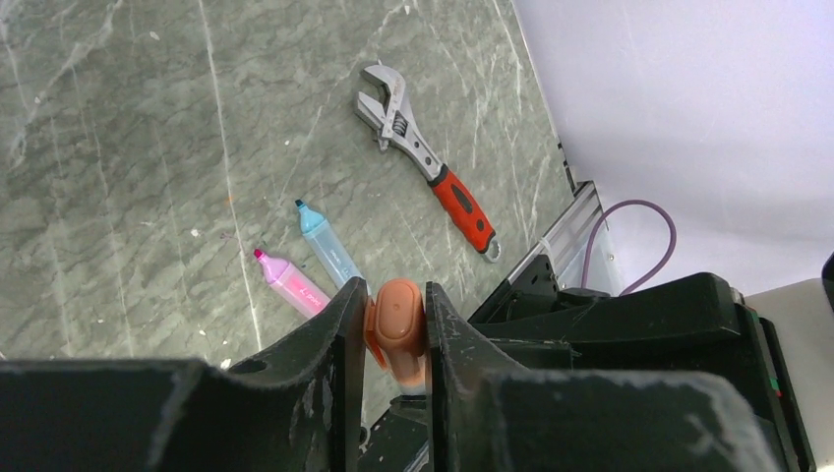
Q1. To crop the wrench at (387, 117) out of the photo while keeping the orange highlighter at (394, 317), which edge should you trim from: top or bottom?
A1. Top.

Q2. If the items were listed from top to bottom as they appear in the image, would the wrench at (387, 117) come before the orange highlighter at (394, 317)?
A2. Yes.

